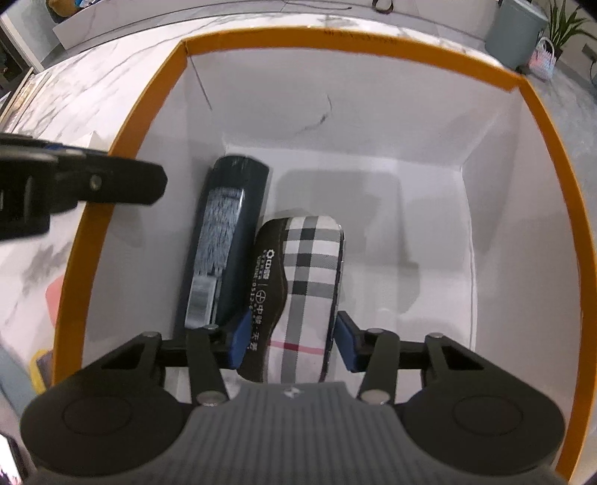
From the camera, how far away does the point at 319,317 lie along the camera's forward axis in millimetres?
130

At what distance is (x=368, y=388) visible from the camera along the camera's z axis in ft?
0.199

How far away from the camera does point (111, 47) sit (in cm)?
33.8

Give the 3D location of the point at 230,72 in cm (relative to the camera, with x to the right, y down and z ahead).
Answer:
(-4.0, -11.0, 14.4)

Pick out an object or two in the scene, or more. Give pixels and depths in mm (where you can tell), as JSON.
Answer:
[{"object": "box", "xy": [123, 123]}, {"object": "plaid glasses case", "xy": [306, 283]}, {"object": "dark spray can", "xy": [227, 231], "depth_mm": 162}]

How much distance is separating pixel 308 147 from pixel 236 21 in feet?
0.975

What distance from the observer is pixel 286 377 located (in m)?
0.119

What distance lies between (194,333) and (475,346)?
17.7 centimetres

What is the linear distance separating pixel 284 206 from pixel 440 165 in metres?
0.132

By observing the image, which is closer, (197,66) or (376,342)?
(376,342)

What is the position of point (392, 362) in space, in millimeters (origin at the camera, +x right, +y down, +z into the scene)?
(28, 32, 73)

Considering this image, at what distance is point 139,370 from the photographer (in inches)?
2.42

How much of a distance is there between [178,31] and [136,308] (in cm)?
44.0

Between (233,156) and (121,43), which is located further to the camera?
(121,43)

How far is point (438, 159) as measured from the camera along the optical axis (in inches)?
7.63

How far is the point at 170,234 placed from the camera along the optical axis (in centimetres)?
16.1

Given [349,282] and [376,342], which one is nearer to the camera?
[376,342]

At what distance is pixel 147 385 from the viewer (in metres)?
0.056
